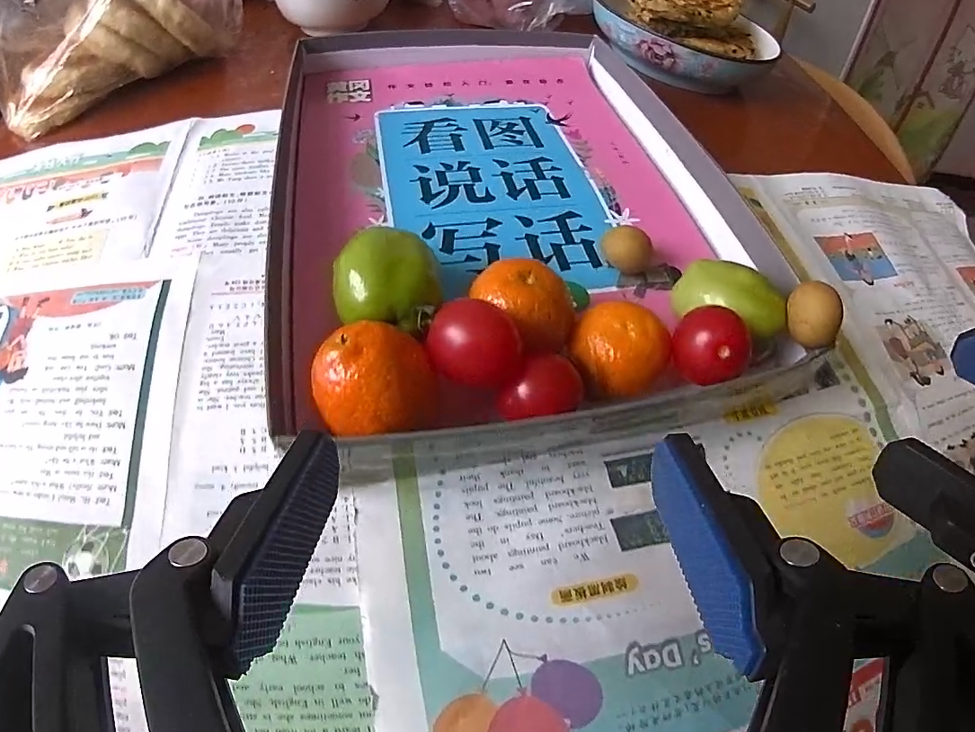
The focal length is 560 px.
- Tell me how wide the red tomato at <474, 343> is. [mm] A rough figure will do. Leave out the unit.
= 32
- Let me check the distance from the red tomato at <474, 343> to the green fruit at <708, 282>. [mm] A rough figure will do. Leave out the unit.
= 106
